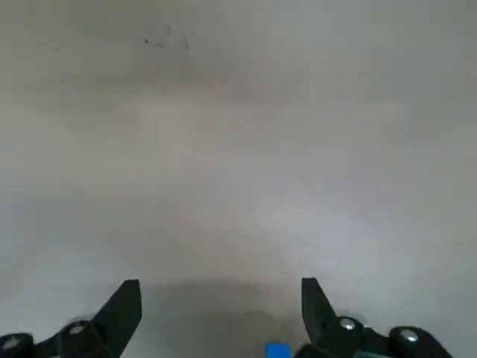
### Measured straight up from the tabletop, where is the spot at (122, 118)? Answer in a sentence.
Its height is 0.000 m.

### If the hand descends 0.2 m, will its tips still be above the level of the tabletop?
Nope

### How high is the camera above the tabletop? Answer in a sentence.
The camera is at 0.221 m.

